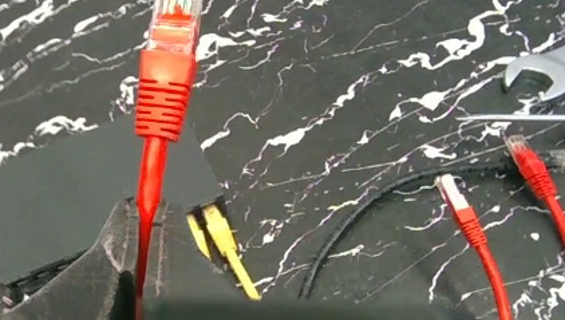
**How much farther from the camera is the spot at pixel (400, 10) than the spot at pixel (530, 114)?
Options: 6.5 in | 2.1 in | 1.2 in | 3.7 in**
3.7 in

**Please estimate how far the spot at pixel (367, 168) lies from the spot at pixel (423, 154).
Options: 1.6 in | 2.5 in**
1.6 in

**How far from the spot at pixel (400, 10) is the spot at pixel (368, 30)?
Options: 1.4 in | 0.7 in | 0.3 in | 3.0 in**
1.4 in

